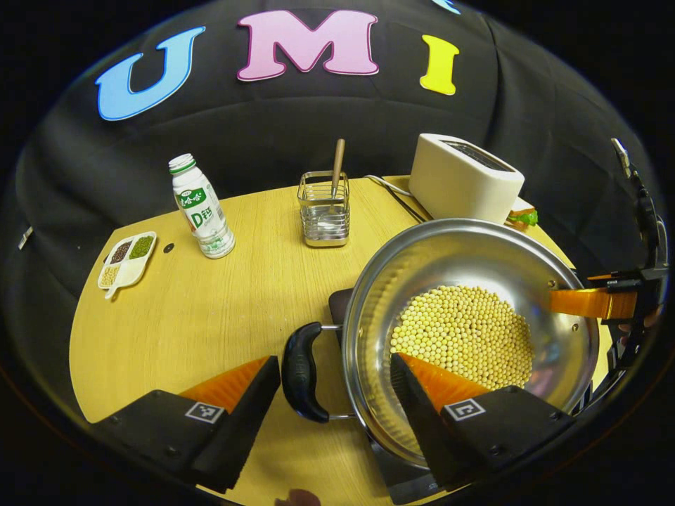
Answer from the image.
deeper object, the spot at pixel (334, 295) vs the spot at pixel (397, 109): the spot at pixel (397, 109)
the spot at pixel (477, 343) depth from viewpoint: 18.4 cm
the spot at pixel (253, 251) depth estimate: 36.6 cm
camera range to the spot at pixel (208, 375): 20.3 cm
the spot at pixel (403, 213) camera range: 43.7 cm
